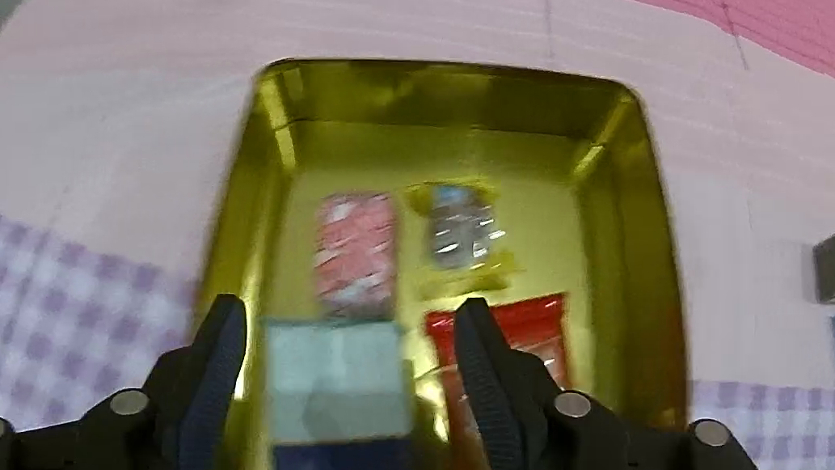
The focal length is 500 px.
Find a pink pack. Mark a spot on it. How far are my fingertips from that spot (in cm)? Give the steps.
Where the fingertips would meet: at (348, 307), depth ~ 13.1 cm
Pink pack: at (356, 257), depth ~ 19.3 cm
Ahead = object depth - fingertip depth = 19.3 - 13.1 = 6.2 cm
Right of the fingertips ~ 0.3 cm
Down from the fingertips ~ -0.3 cm
Straight-line distance = sqrt(ahead**2 + right**2 + down**2) = sqrt(6.2**2 + 0.3**2 + (-0.3)**2) = 6.2 cm
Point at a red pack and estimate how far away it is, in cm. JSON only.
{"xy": [537, 338], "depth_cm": 18.4}
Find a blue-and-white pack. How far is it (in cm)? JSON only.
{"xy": [339, 455], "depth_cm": 16.4}
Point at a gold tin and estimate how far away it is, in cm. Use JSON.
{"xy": [266, 156], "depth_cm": 22.5}
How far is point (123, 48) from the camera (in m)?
0.30
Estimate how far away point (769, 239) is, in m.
0.20
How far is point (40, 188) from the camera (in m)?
0.25
